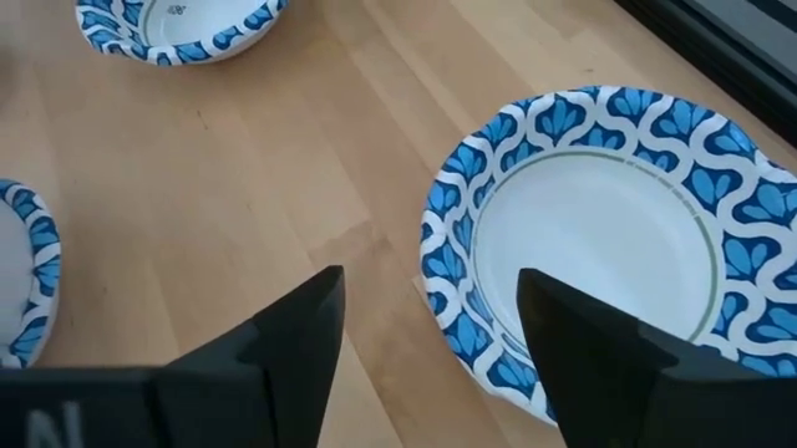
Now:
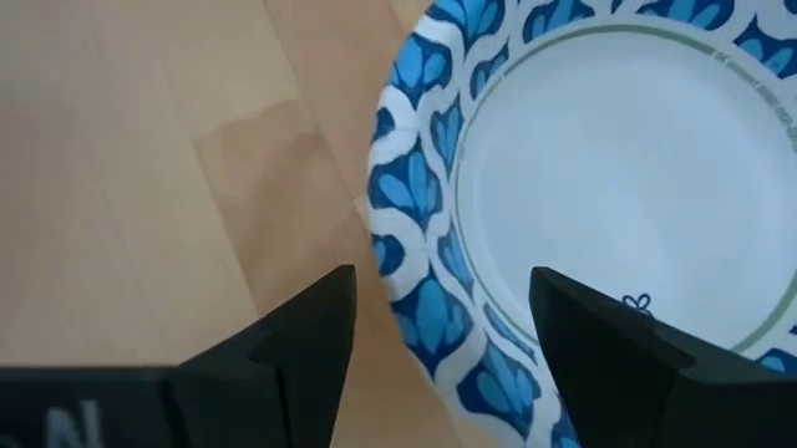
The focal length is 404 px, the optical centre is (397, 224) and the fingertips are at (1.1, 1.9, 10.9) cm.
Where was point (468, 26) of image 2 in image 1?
[467, 172]
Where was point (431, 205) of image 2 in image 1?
[459, 274]
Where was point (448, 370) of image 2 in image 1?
[480, 364]
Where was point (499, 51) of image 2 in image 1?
[488, 179]
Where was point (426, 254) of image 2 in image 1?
[459, 300]
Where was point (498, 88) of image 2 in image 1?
[492, 200]
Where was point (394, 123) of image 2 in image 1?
[432, 230]
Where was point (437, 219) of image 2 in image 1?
[464, 282]
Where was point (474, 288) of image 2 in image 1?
[494, 323]
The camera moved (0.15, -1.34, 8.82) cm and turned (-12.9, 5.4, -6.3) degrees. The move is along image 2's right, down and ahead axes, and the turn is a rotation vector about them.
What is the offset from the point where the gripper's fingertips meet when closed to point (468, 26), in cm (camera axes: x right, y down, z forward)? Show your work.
Match in image 1: (467, 172)
Lens distortion: small
With the camera's turn undone = (467, 172) rotated by (12.9, -5.4, 6.3) degrees = (442, 83)
Disparity in y = 83 - 26 = 57 px
Pixels from centre = 83 - 224 = -141 px
Depth = (focal length * move down - pixels from centre * move ahead) / disparity = (404 * (-1.34) - (-141) * 8.82) / 57 = (-541.36 - (-1243.62)) / 57 = 702.26 / 57 = 12.3 cm
Right of the camera = (x - centre x) * depth / focal length = (468 - 397) * 12.3 / 404 = 2.2 cm
Down from the camera = (y - centre y) * depth / focal length = (26 - 224) * 12.3 / 404 = -6.0 cm
From the fingertips = (right, down, depth) - fingertips = (2.2, -6.0, 12.3) - (1.1, 1.9, 10.9) = (1.1, -7.9, 1.4) cm
Would closing now pinch that exact spot? no
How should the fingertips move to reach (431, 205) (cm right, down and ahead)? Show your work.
Match in image 1: (459, 274)
Lens distortion: small
With the camera's turn undone = (459, 274) rotated by (12.9, -5.4, 6.3) degrees = (419, 187)
Disparity in y = 187 - 205 = -18 px
Pixels from centre = 187 - 224 = -37 px
Depth = (focal length * move down - pixels from centre * move ahead) / disparity = (404 * (-1.34) - (-37) * 8.82) / (-18) = (-541.36 - (-326.34)) / (-18) = -215.02 / (-18) = 11.9 cm
Right of the camera = (x - centre x) * depth / focal length = (431 - 397) * 11.9 / 404 = 1.0 cm
Down from the camera = (y - centre y) * depth / focal length = (205 - 224) * 11.9 / 404 = -0.6 cm
From the fingertips = (right, down, depth) - fingertips = (1.0, -0.6, 11.9) - (1.1, 1.9, 10.9) = (-0.1, -2.5, 1.0) cm
Would closing now pinch that exact spot? no
